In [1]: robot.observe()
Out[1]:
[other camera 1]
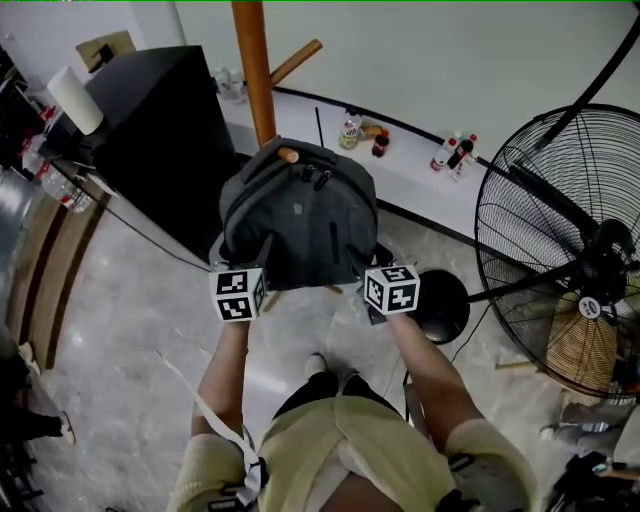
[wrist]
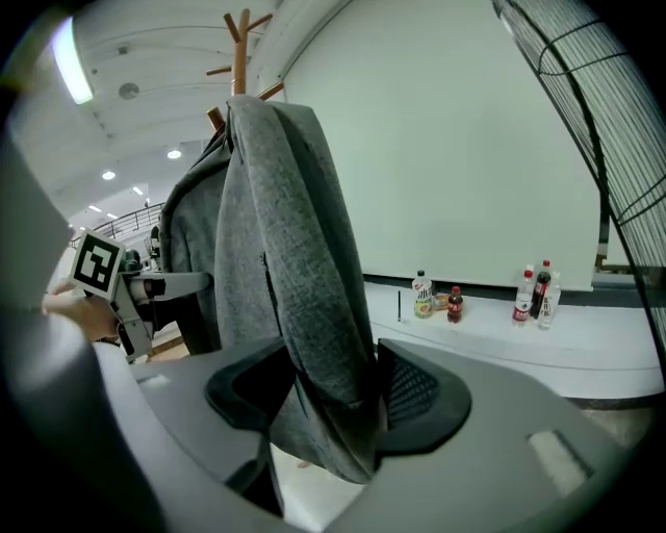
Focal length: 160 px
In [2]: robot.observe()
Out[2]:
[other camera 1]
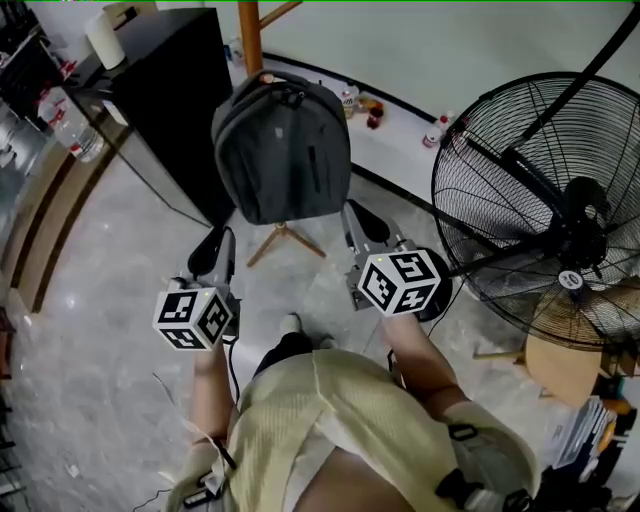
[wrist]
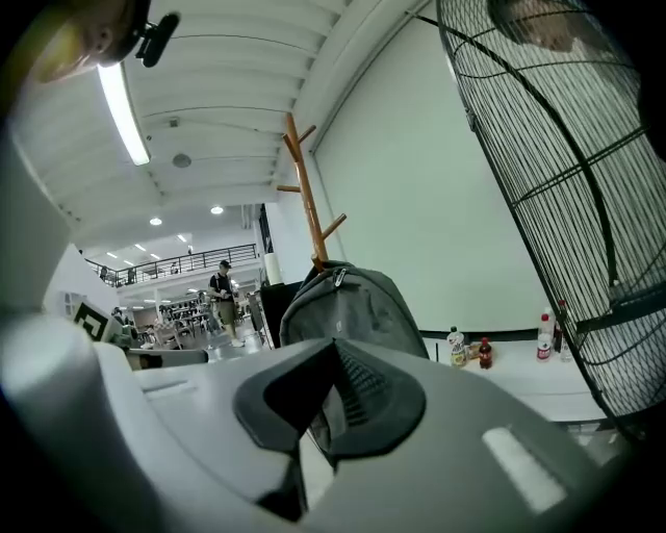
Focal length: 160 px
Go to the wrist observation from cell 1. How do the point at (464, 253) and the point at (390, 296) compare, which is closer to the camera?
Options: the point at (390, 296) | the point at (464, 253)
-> the point at (464, 253)
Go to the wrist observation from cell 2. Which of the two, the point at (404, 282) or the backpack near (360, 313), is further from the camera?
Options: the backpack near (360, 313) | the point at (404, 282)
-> the point at (404, 282)
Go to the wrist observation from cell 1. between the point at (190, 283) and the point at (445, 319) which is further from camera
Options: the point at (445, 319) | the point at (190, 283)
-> the point at (445, 319)
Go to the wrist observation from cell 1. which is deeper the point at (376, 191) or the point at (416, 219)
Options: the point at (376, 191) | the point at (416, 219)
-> the point at (376, 191)
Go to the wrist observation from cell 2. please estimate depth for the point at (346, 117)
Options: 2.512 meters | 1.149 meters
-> 1.149 meters
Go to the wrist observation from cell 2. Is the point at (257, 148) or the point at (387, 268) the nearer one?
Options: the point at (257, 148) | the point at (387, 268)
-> the point at (387, 268)
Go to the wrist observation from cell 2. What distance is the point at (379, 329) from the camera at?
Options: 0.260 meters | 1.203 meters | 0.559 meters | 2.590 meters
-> 0.260 meters
